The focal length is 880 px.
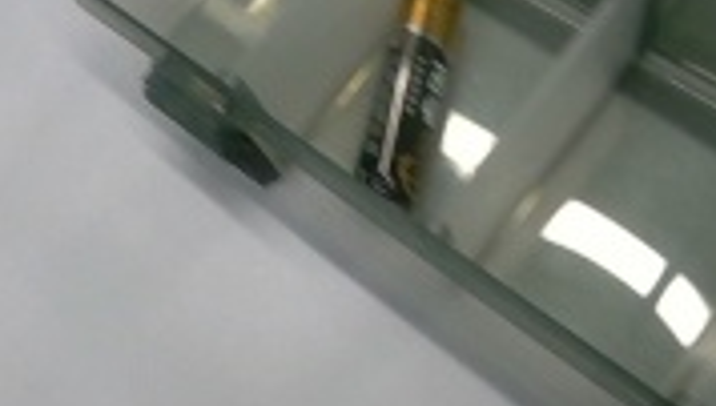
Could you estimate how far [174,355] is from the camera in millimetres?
189

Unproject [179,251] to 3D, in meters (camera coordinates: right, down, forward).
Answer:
(-0.041, 0.011, 0.195)

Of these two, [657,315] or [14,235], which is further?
[14,235]

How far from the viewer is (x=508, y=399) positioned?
0.172m

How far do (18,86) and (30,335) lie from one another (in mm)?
65

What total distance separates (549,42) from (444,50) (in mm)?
23

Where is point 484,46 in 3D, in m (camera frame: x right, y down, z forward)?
(0.027, -0.034, 0.195)

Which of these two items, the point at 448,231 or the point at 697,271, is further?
the point at 697,271

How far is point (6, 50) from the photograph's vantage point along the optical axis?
0.223 m

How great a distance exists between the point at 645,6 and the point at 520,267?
5.4cm

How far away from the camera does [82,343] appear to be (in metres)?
0.194

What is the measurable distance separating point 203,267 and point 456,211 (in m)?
0.070

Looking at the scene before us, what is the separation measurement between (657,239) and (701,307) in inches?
0.61

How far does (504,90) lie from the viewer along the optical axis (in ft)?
0.626

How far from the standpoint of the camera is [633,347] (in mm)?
171

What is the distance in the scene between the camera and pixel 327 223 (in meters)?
0.190

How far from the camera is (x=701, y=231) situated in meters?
0.175

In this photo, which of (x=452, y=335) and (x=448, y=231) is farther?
(x=452, y=335)

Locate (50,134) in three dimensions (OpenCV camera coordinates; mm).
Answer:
(-76, -17, 212)

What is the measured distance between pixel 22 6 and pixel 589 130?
14.6cm

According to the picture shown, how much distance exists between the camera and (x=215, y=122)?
6.58 inches

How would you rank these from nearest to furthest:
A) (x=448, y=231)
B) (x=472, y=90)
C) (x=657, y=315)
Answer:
(x=448, y=231) < (x=657, y=315) < (x=472, y=90)

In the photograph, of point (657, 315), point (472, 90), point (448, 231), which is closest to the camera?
point (448, 231)
